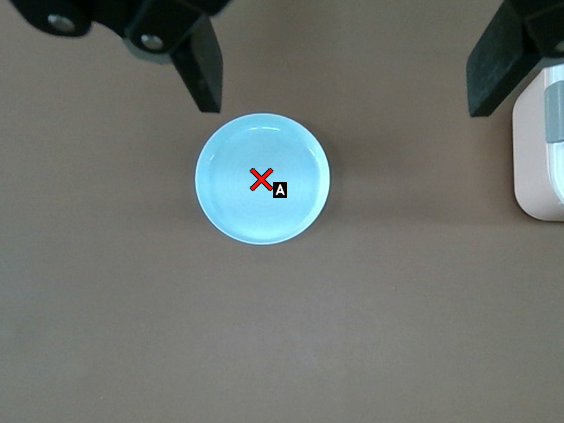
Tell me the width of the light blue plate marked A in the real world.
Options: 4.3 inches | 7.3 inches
7.3 inches
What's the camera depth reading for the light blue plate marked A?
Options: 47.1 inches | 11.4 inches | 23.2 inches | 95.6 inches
23.2 inches
